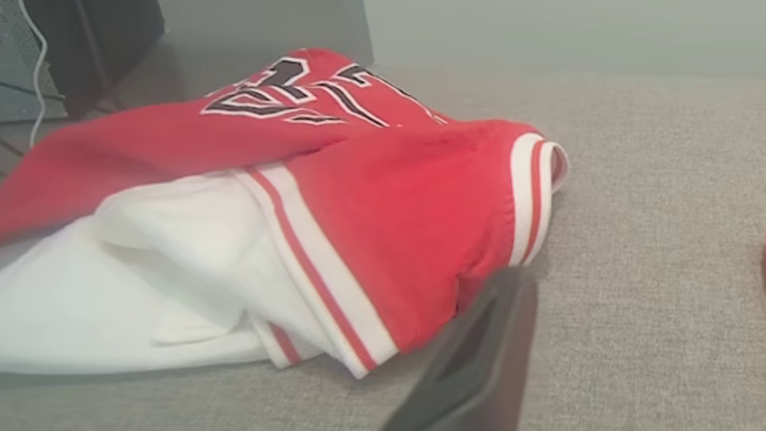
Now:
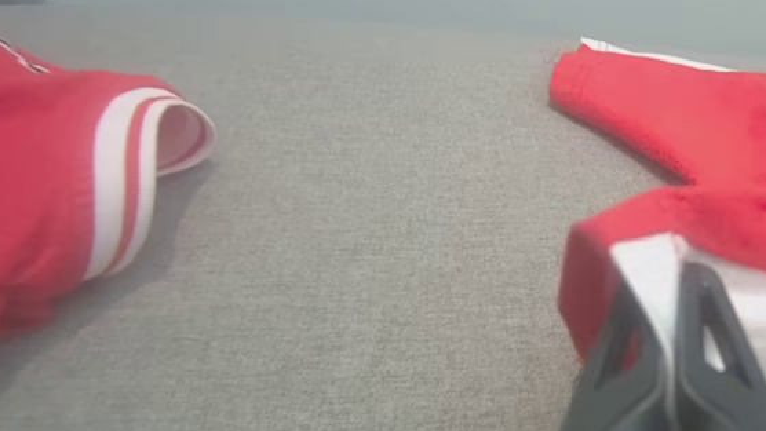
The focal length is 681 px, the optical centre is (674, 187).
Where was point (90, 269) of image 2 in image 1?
[507, 268]
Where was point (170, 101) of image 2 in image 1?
[550, 143]
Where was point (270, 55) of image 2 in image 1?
[582, 105]
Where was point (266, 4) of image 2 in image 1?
[543, 61]
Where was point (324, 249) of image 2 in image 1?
[658, 262]
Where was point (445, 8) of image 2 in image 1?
[689, 58]
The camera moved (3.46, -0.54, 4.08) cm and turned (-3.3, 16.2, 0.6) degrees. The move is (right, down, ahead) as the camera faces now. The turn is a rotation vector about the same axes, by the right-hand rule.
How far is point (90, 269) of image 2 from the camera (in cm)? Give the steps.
Match in image 1: (507, 268)
Lens distortion: too large to triangulate
Depth by eye ~ 19.0 cm
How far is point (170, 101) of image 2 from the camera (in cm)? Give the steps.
Match in image 1: (550, 143)
Lens distortion: too large to triangulate
Depth by eye ~ 22.3 cm
